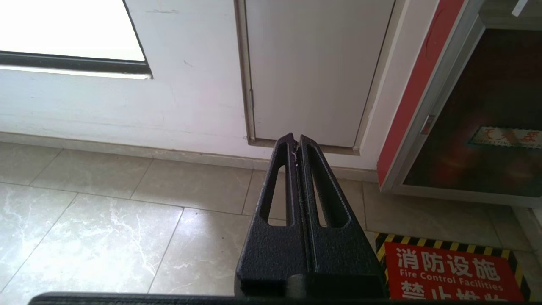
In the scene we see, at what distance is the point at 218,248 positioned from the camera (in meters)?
1.200

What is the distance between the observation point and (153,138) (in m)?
1.451

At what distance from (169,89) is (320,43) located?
0.668 m

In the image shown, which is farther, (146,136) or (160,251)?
(146,136)

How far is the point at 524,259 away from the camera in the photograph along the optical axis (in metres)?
1.147

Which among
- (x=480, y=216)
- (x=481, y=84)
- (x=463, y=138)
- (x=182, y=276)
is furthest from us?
(x=480, y=216)

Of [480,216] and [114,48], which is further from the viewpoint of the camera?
[480,216]

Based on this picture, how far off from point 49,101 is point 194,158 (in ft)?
2.490

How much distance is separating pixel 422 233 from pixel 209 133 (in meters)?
1.088

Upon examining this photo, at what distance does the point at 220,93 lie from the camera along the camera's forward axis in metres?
1.176

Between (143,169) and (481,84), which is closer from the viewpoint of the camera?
(481,84)

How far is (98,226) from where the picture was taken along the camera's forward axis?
4.161ft

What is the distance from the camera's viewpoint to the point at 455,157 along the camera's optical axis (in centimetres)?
101.5

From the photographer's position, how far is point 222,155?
145.8 cm

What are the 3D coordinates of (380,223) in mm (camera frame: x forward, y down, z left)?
(1265, 302, -495)

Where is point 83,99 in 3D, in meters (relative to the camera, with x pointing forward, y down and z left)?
(1.320, -0.278, 0.914)

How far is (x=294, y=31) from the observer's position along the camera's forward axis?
0.969 m

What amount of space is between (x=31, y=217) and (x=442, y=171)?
184.8 cm

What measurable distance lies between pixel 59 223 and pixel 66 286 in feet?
1.041

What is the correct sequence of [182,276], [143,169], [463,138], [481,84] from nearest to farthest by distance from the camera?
[481,84] → [463,138] → [182,276] → [143,169]

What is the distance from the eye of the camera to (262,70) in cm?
109.9

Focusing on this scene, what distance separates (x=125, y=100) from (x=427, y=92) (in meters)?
1.247

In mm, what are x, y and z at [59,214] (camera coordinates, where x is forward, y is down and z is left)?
(1314, 275, 1026)
